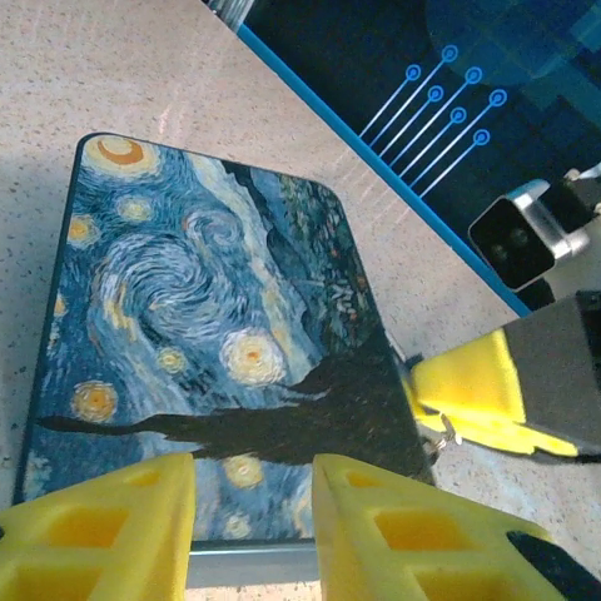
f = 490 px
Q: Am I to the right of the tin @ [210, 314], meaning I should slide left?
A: yes
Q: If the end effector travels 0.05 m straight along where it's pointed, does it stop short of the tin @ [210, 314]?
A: yes
